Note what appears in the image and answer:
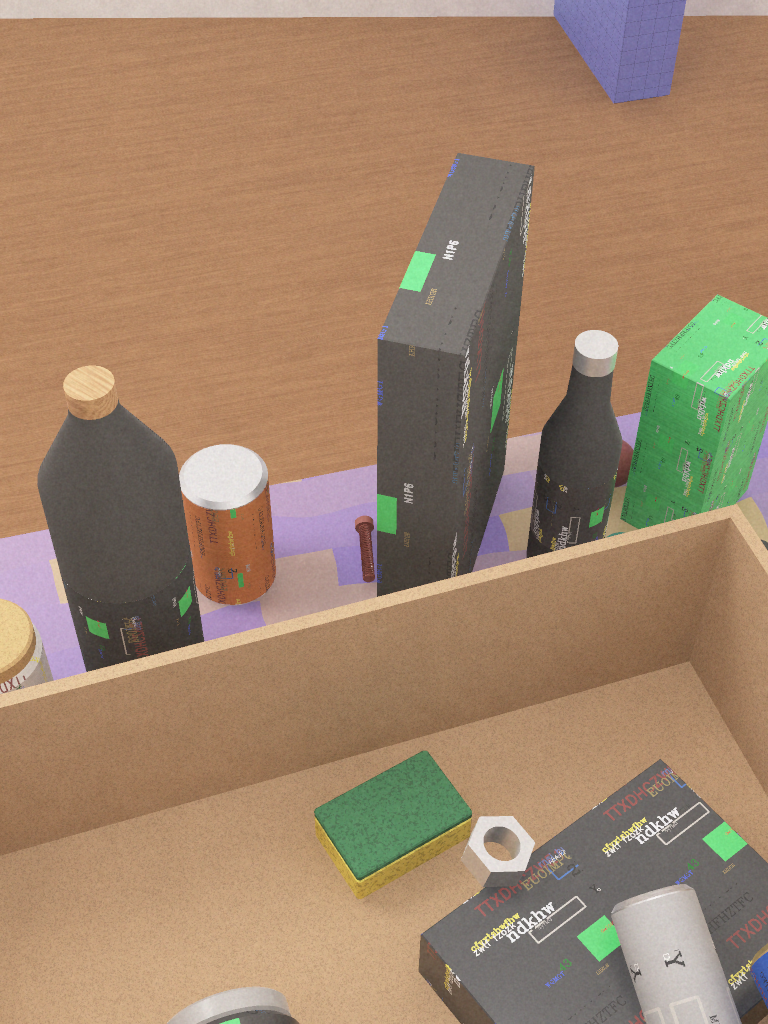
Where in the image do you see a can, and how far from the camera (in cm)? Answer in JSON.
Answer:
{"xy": [229, 523], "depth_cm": 104.3}

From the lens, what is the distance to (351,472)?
1.217 m

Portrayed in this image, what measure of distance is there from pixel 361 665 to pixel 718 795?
0.278 m

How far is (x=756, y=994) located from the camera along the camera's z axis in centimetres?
85.5

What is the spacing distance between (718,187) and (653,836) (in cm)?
201.7

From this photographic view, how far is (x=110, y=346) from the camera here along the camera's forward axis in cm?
240.0

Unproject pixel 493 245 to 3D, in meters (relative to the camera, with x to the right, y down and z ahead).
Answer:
(0.071, -0.174, 0.926)

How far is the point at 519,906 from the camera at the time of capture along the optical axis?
891 millimetres

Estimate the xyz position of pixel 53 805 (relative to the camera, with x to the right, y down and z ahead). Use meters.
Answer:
(-0.221, 0.196, 0.950)

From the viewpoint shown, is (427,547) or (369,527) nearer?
(427,547)

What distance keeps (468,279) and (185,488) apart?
0.903 feet

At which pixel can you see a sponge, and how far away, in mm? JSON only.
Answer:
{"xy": [392, 823], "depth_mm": 954}

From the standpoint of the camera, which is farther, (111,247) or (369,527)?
(111,247)

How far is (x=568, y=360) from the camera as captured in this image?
238.2cm

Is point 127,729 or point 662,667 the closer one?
point 127,729

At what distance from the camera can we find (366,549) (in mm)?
1144

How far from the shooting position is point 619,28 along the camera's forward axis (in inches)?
109.48

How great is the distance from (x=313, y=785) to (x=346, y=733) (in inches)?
1.82

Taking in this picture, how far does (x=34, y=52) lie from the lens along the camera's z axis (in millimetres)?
3006
